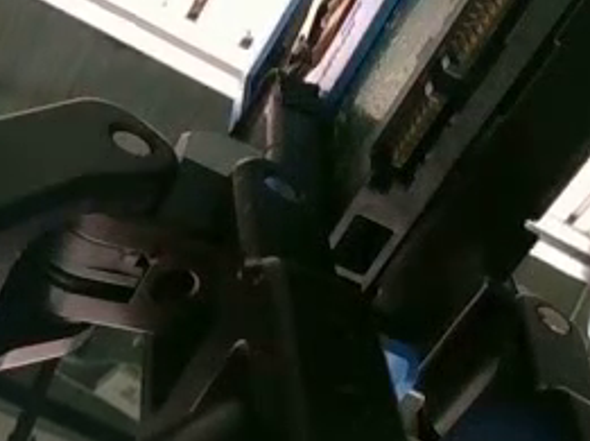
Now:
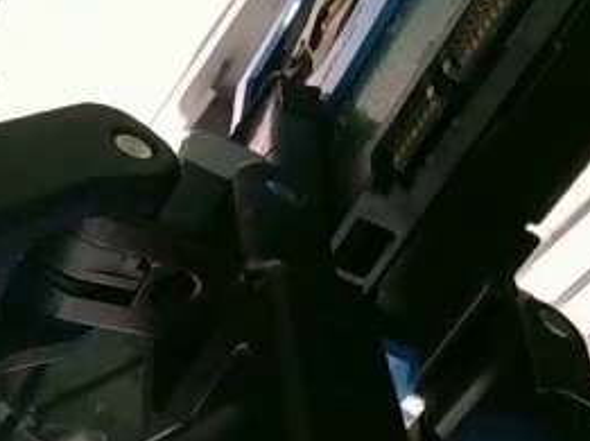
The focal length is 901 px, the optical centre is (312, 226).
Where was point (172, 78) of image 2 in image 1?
out of view
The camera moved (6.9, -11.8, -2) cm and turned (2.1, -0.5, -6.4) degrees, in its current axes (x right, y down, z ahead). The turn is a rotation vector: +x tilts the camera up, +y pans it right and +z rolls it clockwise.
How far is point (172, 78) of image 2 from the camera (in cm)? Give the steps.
In image 1: out of view, so can't triangulate
Estimated depth ≈ 57.0 cm
